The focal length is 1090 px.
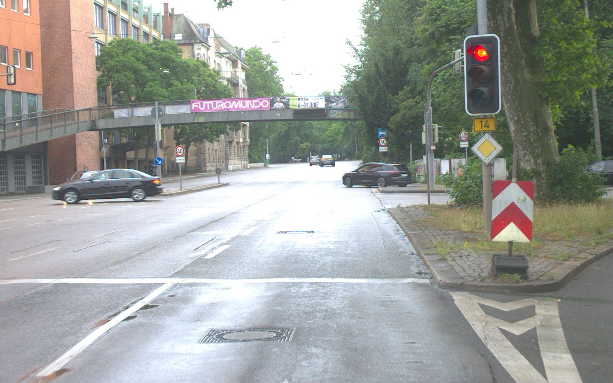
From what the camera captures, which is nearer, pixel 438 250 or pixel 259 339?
pixel 259 339

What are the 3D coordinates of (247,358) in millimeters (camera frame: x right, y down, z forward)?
(-438, 1301, 8357)

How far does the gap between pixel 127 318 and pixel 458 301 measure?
355 cm

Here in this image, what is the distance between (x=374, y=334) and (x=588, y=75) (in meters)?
24.7

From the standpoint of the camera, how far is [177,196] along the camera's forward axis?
46.7 metres

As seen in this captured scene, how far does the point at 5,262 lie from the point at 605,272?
9.13m

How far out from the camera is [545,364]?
27.8ft

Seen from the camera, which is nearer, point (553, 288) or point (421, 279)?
point (553, 288)

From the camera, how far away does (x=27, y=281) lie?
14.1m

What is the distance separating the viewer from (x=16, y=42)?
76280 millimetres

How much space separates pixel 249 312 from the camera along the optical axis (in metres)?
11.2

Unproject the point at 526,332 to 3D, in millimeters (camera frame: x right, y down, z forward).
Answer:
(2031, 1320, 10020)

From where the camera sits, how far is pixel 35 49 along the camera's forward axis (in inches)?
3134

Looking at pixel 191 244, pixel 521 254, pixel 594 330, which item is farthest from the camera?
pixel 191 244

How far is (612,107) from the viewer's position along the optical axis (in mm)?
65414

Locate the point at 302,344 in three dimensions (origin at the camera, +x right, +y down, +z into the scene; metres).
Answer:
(-0.02, 1.30, 9.12)

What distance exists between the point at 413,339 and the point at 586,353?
1.45 meters

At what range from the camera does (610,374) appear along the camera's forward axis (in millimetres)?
8317

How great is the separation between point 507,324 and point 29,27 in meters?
72.6

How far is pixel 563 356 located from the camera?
29.3ft

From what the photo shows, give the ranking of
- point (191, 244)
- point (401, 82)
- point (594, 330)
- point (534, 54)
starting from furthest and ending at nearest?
point (401, 82) > point (534, 54) > point (191, 244) > point (594, 330)

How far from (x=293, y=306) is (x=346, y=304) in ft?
1.91

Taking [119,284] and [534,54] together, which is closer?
[119,284]
